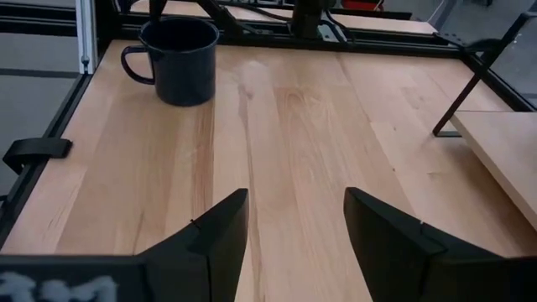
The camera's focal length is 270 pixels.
Would the black mug need to be nudged right or left to be horizontally centred in the image?
right
Do the gripper's fingertips sit within 0.87m of the handle, measured in a straight line?
Yes
